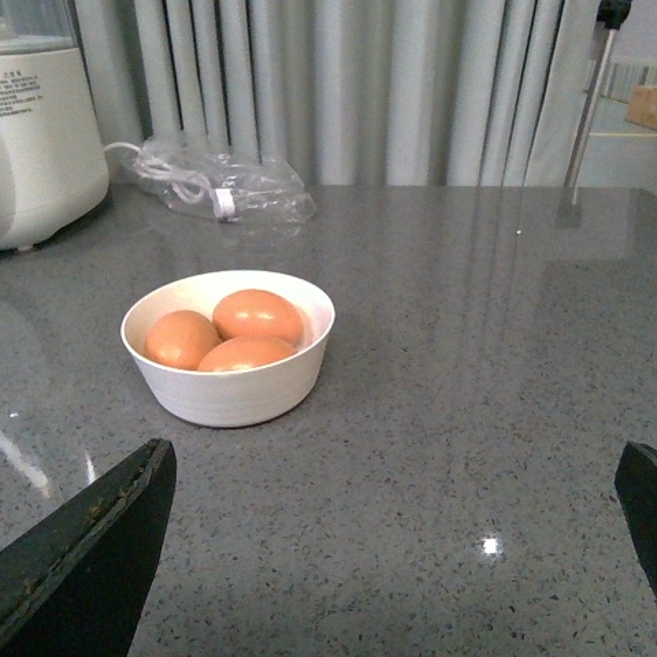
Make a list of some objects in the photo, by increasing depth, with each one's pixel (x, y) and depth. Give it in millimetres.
- white bowl: [263, 394], 276 mm
- brown egg: [249, 352], 281 mm
- brown egg: [179, 340], 297 mm
- brown egg: [252, 311], 329 mm
- white cable: [192, 188], 605 mm
- clear plastic bag: [193, 177], 605 mm
- white curtain: [346, 92], 666 mm

